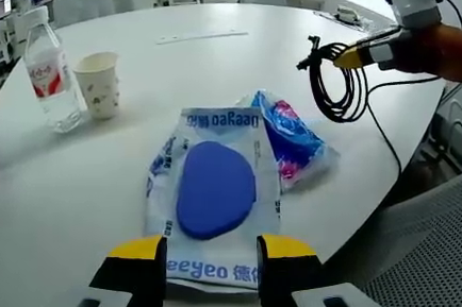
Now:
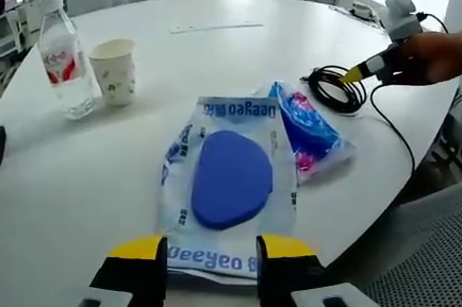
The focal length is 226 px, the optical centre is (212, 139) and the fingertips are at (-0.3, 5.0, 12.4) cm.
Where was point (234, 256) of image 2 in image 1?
[219, 266]
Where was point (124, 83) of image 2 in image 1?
[108, 96]
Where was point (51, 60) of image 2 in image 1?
[37, 74]
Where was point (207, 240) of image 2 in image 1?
[192, 250]
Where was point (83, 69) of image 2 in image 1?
[68, 83]
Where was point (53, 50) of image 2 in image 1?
[39, 64]
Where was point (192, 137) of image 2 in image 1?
[175, 149]
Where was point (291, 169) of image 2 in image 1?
[274, 177]
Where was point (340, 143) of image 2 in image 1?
[323, 150]
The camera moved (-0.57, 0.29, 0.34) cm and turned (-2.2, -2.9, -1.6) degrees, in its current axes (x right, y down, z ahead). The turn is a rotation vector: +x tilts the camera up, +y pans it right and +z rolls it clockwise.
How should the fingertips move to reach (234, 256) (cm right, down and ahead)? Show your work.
Match in image 1: (219, 266)
Lens distortion: too large to triangulate
Estimated depth ≈ 15.2 cm
Right of the camera ≈ 1.6 cm
Down from the camera ≈ 8.8 cm
Offset = (right, down, depth) - fingertips = (1.6, 8.8, 15.2) - (-0.3, 5.0, 12.4) = (1.9, 3.8, 2.8) cm
Between the fingers? no
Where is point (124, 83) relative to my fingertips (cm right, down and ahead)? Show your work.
Match in image 1: (108, 96)
Lens distortion: too large to triangulate
Estimated depth ≈ 27.3 cm
Right of the camera ≈ -11.6 cm
Down from the camera ≈ -7.4 cm
Offset = (right, down, depth) - fingertips = (-11.6, -7.4, 27.3) - (-0.3, 5.0, 12.4) = (-11.3, -12.4, 14.9) cm
Between the fingers? no
